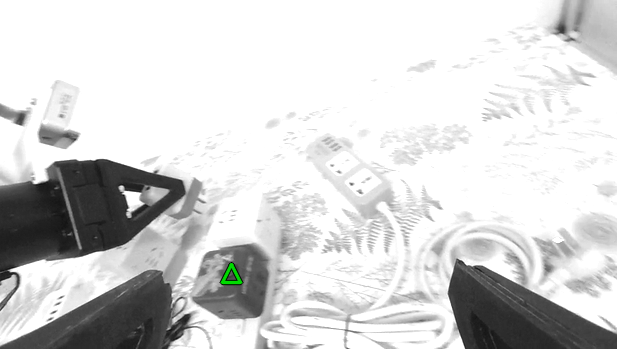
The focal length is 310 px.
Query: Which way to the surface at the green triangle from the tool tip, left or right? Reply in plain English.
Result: Left!
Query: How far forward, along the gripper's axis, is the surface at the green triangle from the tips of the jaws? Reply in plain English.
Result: About 0.162 m along the axis.
